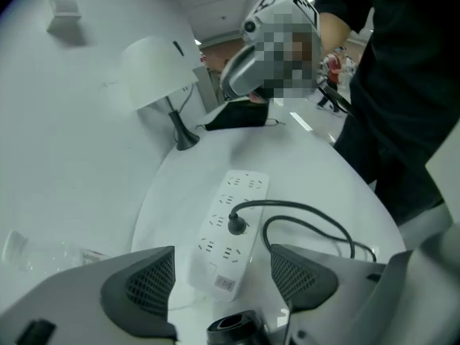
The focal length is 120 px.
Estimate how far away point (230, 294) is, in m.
0.136
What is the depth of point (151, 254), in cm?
6.2
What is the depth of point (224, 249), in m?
0.169
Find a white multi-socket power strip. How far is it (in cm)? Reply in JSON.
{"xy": [227, 193], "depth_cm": 22.8}
